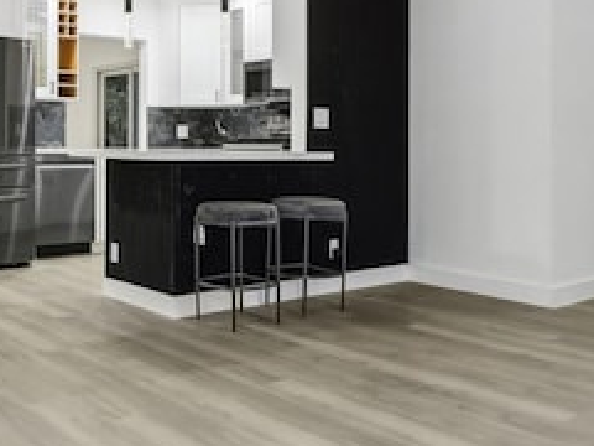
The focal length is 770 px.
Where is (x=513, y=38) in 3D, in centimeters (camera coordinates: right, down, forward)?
(138, -122, 521)

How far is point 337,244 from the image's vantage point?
17.7ft

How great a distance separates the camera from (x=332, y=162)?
5.27m

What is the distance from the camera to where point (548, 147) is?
5.08 metres

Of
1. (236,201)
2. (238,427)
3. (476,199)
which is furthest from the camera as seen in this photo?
(476,199)

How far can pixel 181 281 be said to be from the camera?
4580 millimetres

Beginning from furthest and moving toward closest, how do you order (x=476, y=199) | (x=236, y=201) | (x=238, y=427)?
(x=476, y=199) > (x=236, y=201) > (x=238, y=427)

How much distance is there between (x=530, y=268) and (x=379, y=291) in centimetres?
97

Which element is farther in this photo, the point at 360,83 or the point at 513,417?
the point at 360,83

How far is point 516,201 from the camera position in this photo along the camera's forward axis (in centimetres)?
528

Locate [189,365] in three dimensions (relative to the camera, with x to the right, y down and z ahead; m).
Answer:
(-0.51, 0.64, 3.57)

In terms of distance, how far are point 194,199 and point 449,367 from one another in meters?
1.75

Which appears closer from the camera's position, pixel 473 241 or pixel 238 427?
pixel 238 427

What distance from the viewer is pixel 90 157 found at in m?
6.79

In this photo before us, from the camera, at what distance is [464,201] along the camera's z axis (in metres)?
5.59

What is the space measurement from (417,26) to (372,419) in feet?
11.8

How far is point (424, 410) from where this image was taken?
313 cm

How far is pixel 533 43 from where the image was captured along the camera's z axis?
510cm

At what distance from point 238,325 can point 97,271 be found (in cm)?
205

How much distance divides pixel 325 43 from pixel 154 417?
9.99ft

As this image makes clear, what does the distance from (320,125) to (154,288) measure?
1538 mm

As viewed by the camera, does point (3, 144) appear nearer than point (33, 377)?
No

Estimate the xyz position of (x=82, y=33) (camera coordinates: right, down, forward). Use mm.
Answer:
(-2150, -1897, 7374)
